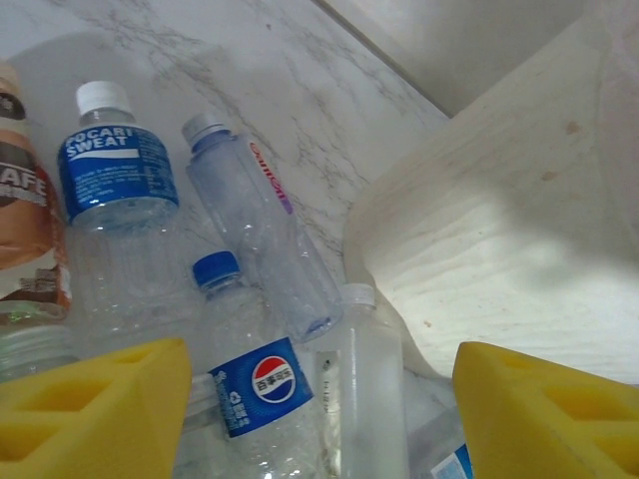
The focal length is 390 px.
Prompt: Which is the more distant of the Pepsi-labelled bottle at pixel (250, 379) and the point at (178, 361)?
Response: The Pepsi-labelled bottle at pixel (250, 379)

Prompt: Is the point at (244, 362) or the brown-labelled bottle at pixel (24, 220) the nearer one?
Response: The brown-labelled bottle at pixel (24, 220)

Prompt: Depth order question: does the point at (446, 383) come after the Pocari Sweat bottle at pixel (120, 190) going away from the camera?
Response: Yes

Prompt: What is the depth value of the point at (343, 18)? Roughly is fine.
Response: Roughly 50 centimeters

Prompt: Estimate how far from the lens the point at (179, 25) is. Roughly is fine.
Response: Roughly 35 centimeters

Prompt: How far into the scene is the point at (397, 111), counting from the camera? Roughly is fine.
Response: Roughly 49 centimeters

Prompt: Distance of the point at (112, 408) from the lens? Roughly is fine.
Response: Roughly 6 centimeters

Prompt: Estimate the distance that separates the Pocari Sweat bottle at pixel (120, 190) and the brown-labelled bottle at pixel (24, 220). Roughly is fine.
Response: Roughly 5 centimeters

